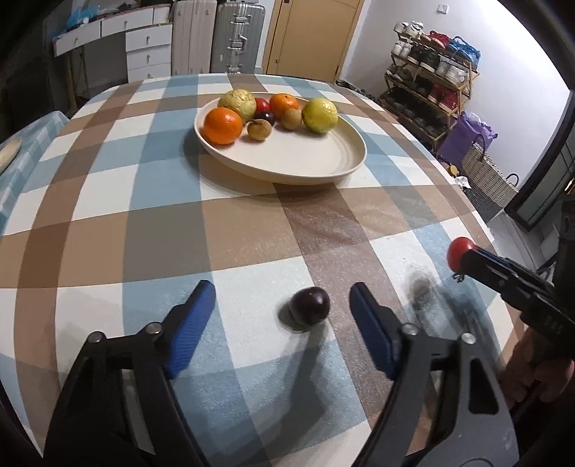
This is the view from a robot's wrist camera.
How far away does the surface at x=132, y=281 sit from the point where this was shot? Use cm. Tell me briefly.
16.0 centimetres, roughly.

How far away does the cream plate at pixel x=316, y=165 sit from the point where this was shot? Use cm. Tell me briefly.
30.3 centimetres, roughly.

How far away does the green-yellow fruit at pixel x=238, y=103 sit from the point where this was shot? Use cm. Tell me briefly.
28.9 centimetres, roughly.

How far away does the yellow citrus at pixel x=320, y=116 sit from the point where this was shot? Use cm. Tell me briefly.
32.8 centimetres, roughly.

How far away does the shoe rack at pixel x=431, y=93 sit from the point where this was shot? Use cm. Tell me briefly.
139.3 centimetres, roughly.

